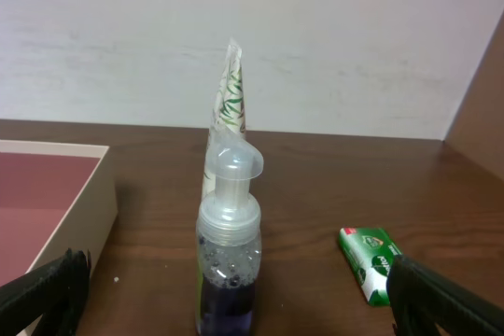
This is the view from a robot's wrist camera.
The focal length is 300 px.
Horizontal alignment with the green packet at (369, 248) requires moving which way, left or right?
right
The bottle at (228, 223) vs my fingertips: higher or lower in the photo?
higher
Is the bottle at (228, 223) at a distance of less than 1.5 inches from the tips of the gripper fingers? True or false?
false
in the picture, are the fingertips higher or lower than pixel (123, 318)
higher
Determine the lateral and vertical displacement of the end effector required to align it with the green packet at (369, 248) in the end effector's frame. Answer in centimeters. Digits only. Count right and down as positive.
(13.7, 13.8)
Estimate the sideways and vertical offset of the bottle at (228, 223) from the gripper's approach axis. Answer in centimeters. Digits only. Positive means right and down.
(-0.6, 3.7)
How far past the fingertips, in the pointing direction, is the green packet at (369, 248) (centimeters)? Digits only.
18.1
